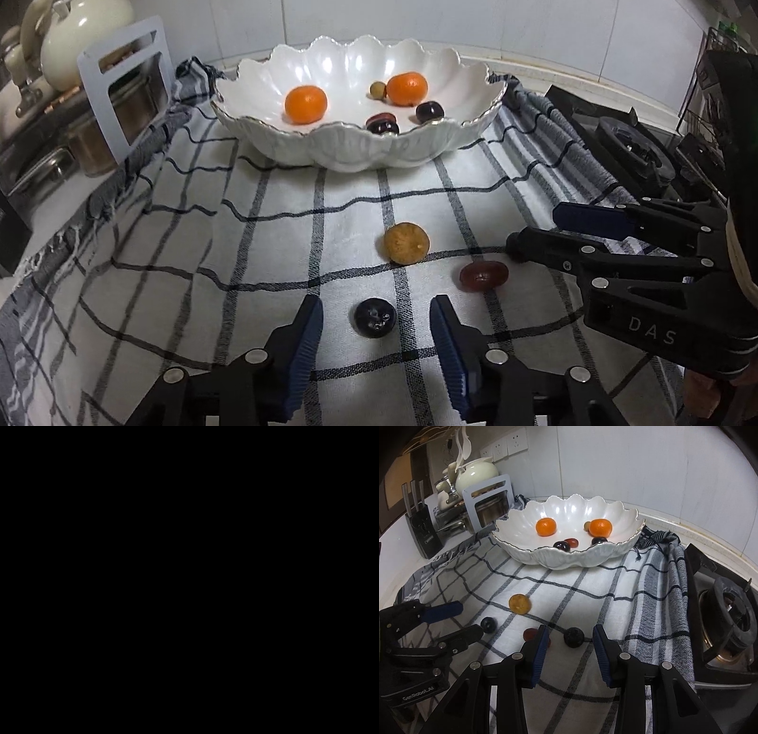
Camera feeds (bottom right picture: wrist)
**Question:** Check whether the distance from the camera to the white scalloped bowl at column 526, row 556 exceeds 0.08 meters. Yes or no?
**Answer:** Yes

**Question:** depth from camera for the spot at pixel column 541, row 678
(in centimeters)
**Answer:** 12.6 centimeters

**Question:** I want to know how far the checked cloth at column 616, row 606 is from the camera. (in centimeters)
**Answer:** 17.5 centimeters

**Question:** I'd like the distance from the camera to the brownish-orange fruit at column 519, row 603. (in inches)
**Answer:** 6.6 inches

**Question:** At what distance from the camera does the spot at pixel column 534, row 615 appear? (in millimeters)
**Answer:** 177 millimeters

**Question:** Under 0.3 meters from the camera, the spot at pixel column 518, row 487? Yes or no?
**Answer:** No

